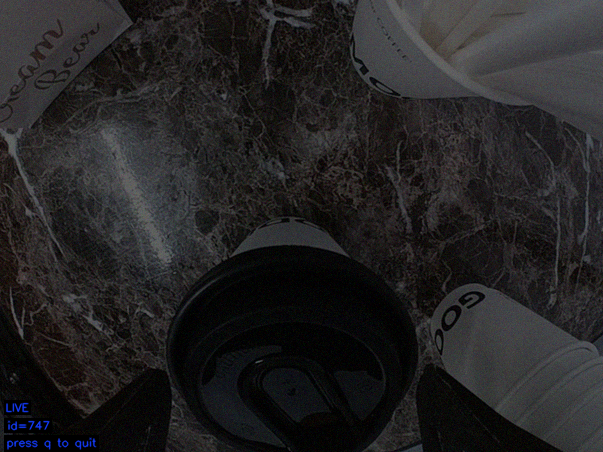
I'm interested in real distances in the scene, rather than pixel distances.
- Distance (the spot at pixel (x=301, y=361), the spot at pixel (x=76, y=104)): 21.6 cm.
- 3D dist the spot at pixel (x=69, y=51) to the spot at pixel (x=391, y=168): 21.3 cm.
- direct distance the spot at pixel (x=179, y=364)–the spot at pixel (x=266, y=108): 14.8 cm.
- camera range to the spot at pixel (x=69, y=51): 13.9 cm.
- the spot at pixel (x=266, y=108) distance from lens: 18.5 cm.
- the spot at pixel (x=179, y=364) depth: 9.6 cm.
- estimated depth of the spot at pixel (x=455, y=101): 18.4 cm.
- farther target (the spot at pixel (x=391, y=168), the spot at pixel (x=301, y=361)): The spot at pixel (x=391, y=168).
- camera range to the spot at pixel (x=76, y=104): 17.8 cm.
